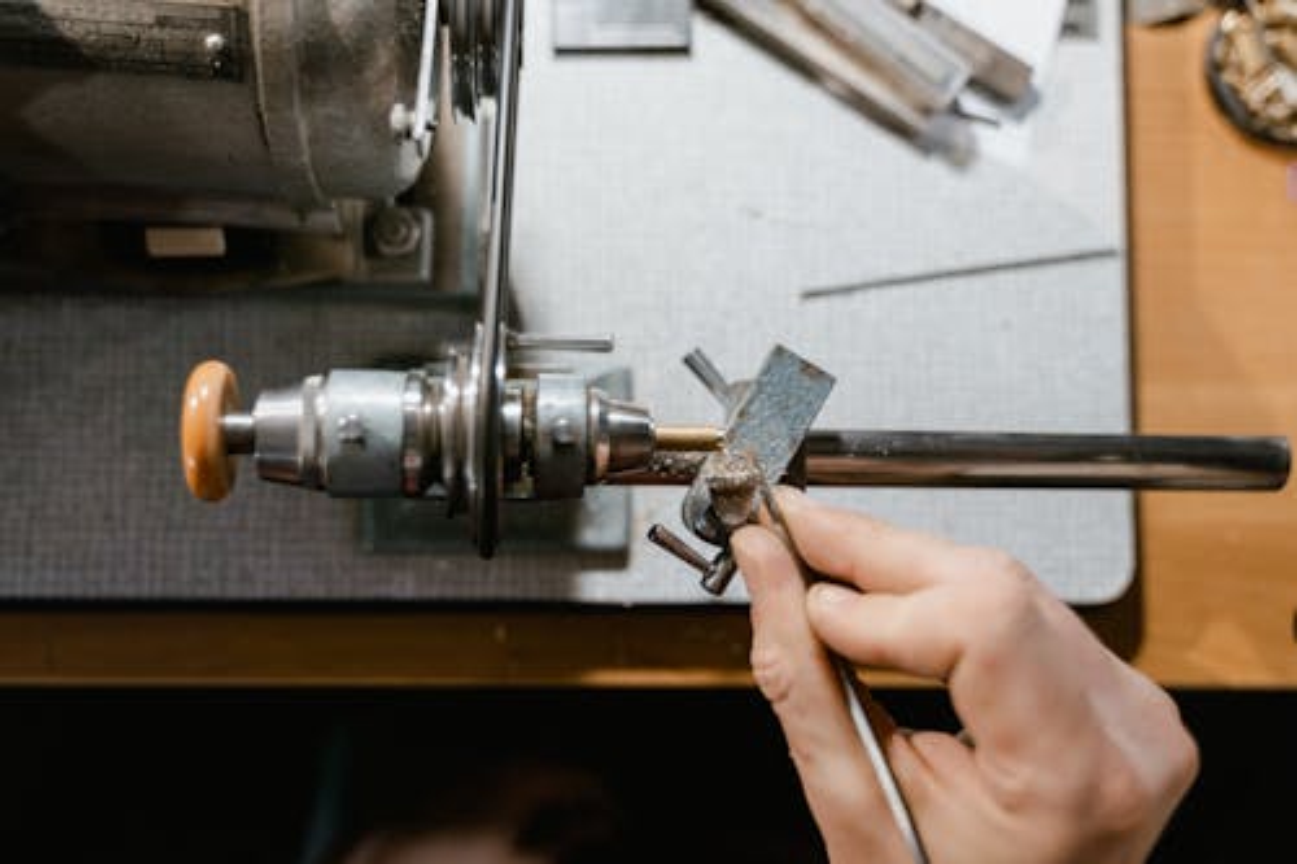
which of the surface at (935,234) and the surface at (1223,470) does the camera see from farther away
The surface at (935,234).
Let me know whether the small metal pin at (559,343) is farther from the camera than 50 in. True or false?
False.
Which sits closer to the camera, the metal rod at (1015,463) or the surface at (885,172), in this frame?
The metal rod at (1015,463).
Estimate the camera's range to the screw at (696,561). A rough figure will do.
23 in.
